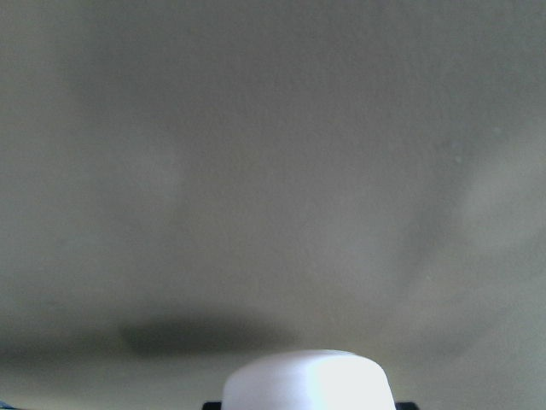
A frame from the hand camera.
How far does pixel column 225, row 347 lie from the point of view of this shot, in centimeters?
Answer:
About 17.7 cm.
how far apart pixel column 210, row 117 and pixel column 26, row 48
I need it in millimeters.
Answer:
Estimated: 34 mm.
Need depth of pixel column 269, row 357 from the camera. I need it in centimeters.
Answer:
Close to 12.3 cm.
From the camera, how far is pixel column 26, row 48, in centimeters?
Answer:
It's roughly 6.9 cm from the lens.
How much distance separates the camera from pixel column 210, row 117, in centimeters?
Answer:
It's 7.8 cm away.
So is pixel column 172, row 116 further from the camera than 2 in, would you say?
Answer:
Yes
